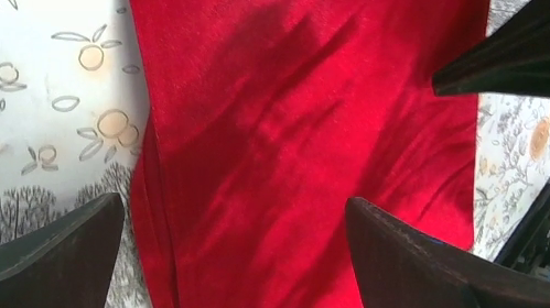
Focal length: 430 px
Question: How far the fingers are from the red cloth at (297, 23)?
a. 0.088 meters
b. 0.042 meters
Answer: a

